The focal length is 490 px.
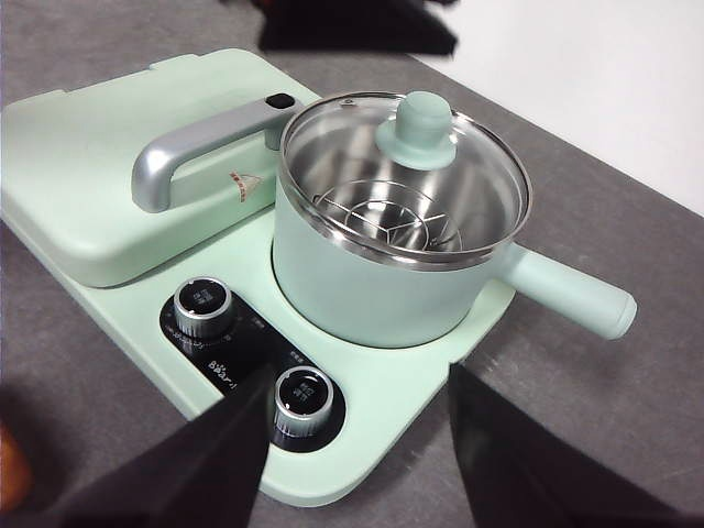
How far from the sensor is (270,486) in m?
0.255

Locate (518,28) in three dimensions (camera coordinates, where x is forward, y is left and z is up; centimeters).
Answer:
(63.4, -20.0, 29.8)

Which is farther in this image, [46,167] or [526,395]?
[526,395]

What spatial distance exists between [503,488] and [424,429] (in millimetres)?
273

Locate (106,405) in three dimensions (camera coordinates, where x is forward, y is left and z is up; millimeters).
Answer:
(317, 162, -91)

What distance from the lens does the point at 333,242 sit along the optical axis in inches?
10.55

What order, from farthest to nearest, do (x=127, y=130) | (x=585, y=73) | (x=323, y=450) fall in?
(x=585, y=73) > (x=127, y=130) > (x=323, y=450)

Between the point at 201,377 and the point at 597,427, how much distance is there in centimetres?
29.0

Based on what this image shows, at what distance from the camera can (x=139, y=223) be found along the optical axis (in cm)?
30.6

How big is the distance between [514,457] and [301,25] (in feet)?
0.667

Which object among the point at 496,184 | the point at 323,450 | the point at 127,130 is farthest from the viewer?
the point at 127,130

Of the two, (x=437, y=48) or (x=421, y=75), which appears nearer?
(x=437, y=48)

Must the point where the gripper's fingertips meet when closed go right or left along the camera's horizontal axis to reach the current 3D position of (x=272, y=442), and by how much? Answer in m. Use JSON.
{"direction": "left", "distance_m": 0.048}

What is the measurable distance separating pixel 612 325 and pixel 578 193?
1.065 ft

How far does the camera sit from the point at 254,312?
1.044 ft

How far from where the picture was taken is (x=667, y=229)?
1.851 ft

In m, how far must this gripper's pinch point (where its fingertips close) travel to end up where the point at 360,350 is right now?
0.195

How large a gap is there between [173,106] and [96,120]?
0.188ft

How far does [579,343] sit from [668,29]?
0.374 m

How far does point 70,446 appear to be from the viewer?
0.977 feet

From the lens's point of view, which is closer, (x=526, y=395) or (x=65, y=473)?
(x=65, y=473)

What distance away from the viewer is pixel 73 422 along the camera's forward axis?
307mm

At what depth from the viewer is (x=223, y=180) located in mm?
344

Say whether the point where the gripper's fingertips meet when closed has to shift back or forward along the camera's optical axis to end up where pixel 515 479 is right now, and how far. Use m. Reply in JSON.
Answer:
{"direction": "back", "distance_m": 0.042}

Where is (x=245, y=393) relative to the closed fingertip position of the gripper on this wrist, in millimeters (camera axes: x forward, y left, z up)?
(-19, 25, 2)

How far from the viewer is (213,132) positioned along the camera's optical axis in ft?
1.050

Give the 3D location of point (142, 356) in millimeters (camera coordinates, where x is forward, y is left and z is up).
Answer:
(288, 126, -55)
